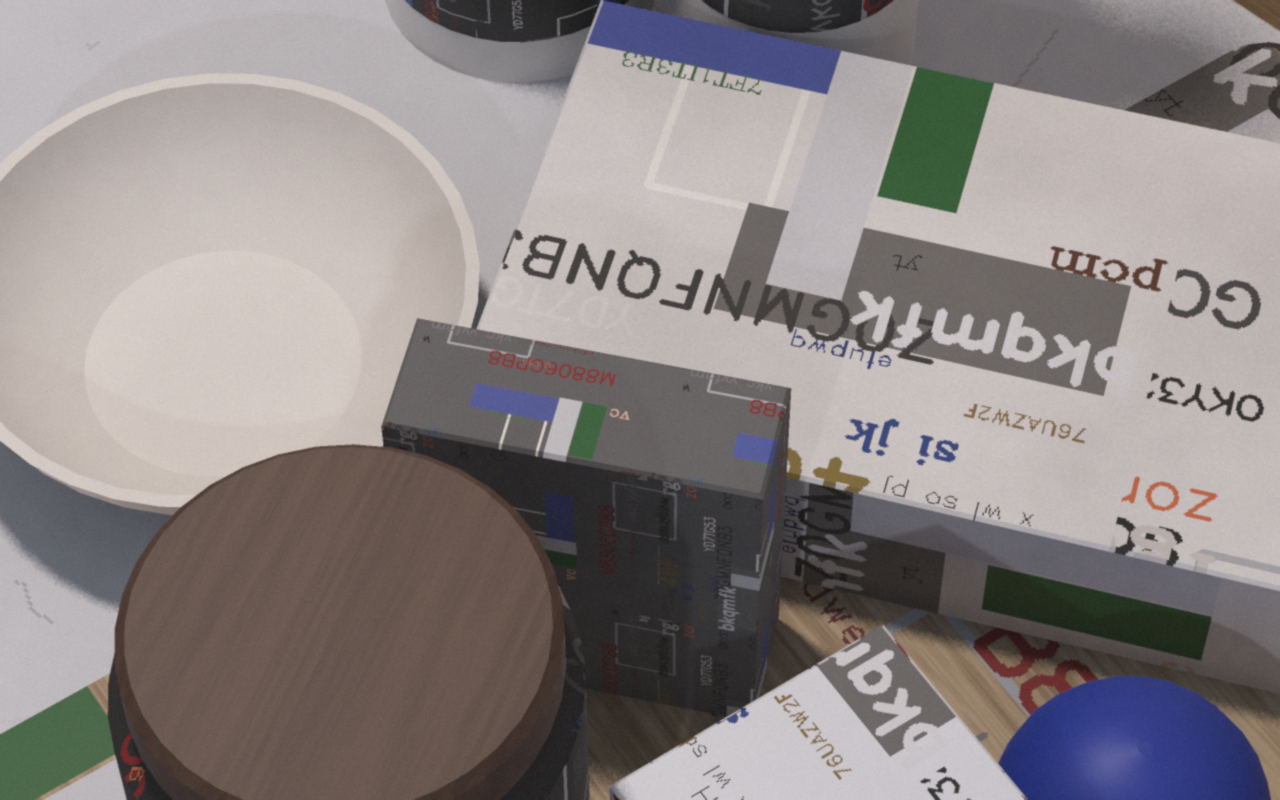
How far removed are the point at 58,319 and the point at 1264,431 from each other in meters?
0.272

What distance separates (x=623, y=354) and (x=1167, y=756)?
0.151m

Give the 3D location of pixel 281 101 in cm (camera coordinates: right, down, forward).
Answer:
(-8.2, -6.9, 81.9)

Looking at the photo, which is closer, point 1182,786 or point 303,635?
point 303,635

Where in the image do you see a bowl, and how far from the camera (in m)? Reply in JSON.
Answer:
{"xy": [215, 281], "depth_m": 0.823}

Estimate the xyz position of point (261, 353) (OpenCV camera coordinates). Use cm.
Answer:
(-8.6, -1.1, 81.2)

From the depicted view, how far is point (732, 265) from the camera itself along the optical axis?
77.9 centimetres

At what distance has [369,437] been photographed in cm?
78.4

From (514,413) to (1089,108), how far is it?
0.582 feet

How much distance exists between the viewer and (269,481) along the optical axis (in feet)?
2.065

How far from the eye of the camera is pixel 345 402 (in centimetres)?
80.4

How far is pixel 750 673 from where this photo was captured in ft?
2.439

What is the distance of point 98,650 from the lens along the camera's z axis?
77.2cm

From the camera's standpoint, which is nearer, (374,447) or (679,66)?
(374,447)

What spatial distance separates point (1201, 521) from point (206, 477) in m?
0.219

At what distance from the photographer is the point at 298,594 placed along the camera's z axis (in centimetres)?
61.6

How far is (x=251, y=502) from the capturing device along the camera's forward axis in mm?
627

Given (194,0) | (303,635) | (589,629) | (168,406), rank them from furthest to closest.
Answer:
(194,0) > (168,406) > (589,629) > (303,635)
